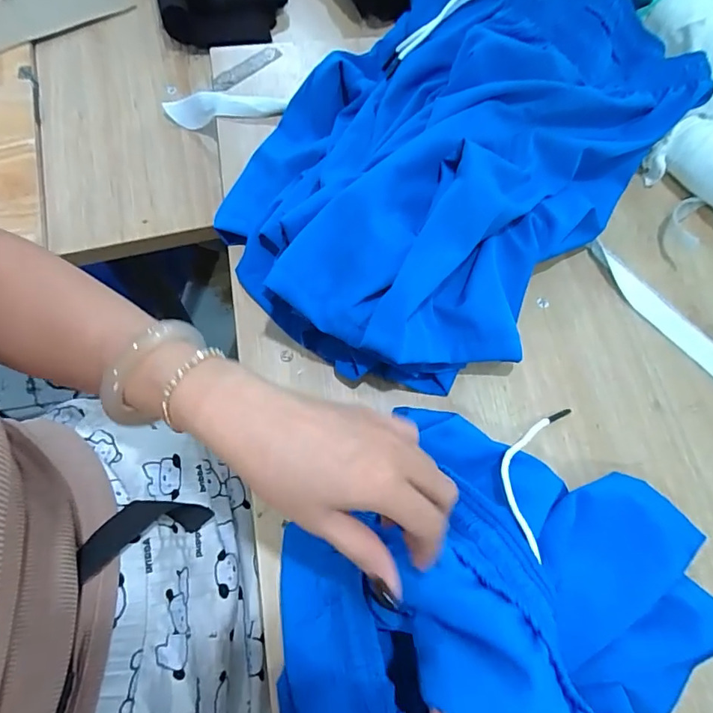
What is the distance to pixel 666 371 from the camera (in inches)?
18.03

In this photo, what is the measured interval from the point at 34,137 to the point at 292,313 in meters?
0.40

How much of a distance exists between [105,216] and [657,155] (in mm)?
611

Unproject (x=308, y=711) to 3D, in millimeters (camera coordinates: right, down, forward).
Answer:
(-31, 229, 314)

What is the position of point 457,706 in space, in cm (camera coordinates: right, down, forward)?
(4.9, 17.1, 23.8)

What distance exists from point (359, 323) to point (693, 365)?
332 millimetres

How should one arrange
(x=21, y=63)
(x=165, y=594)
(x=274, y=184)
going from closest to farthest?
(x=165, y=594), (x=274, y=184), (x=21, y=63)

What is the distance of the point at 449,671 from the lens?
253 millimetres

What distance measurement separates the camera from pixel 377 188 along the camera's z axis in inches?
15.75

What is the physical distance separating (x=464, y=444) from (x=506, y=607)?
0.471 ft

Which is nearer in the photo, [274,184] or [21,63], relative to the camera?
[274,184]

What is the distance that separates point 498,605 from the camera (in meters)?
0.27

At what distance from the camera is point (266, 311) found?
456 mm

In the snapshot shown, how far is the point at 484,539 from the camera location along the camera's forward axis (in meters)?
0.32

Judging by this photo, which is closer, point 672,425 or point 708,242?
point 672,425

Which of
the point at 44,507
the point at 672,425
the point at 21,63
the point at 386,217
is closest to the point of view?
the point at 44,507

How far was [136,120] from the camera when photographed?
59.2cm

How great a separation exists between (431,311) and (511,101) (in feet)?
0.73

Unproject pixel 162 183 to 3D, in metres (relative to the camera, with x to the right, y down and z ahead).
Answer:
(-0.230, -0.206, 0.565)

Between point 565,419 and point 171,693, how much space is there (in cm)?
37.1

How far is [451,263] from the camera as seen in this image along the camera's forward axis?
1.278 feet

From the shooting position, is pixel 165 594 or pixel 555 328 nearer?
pixel 165 594

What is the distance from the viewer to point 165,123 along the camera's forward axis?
0.59m
